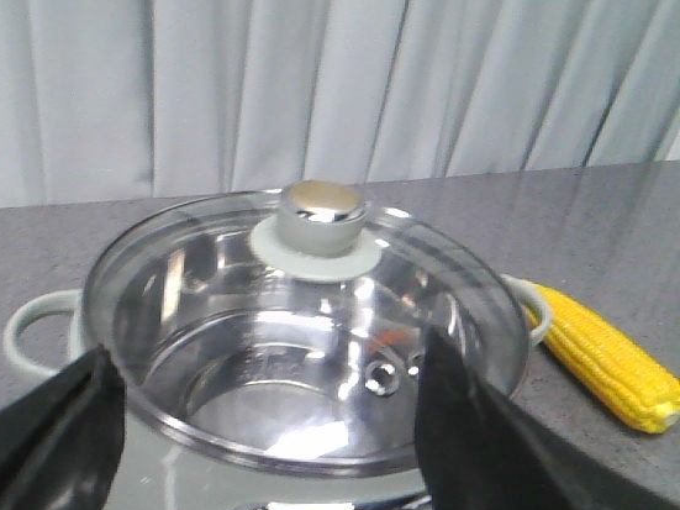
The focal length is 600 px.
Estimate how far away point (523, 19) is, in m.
0.75
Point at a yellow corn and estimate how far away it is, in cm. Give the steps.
Position in the image: (607, 361)
Opposite edges: (581, 380), (621, 333)
Apparent span = sqrt((621 - 581)^2 + (380 - 333)^2) = 62 px
Physical span ≈ 4.9 cm
Distance = focal length * physical span / apparent span = 600 * 4.9 / 62 = 47.4 cm
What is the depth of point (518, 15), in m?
0.75
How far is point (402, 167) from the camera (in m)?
0.82
